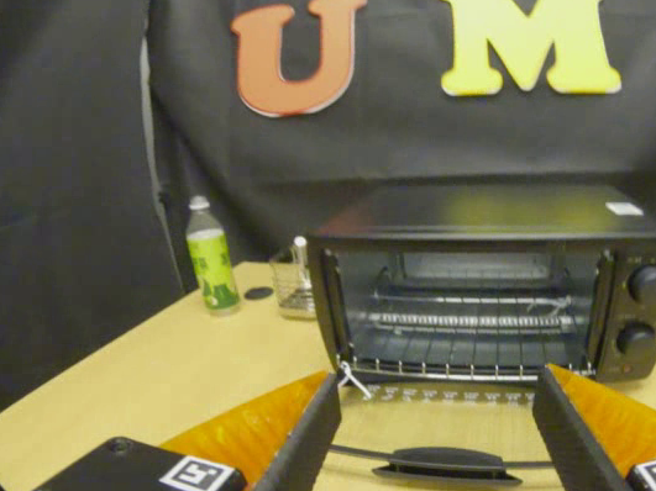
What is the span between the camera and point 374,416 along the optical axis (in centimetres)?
35.6

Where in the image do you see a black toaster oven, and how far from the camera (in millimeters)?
(489,285), 514 millimeters

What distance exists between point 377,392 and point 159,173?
2.569 feet

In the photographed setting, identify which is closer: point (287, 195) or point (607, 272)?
point (607, 272)

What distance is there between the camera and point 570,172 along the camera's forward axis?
0.599 m

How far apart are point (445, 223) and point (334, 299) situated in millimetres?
130

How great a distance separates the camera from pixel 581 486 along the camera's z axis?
0.073 metres

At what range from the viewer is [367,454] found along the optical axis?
0.276m

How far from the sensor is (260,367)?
0.472 m

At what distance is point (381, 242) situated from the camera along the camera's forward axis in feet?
1.084

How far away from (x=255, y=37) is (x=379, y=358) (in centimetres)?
77.1

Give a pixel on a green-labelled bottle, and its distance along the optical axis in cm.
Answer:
(209, 258), 57.2 cm

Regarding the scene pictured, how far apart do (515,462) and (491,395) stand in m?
0.114

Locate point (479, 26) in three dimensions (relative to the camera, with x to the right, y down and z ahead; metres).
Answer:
(0.260, -0.481, 0.605)

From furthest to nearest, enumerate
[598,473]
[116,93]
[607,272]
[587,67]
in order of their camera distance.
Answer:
1. [116,93]
2. [587,67]
3. [607,272]
4. [598,473]

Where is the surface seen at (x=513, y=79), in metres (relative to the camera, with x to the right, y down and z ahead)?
(0.322, -0.352, 0.608)

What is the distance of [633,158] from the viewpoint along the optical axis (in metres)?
0.547

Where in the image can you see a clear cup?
(294, 285)

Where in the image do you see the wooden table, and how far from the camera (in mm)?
(168, 375), 466 mm

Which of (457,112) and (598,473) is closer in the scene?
(598,473)

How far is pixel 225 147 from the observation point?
833mm
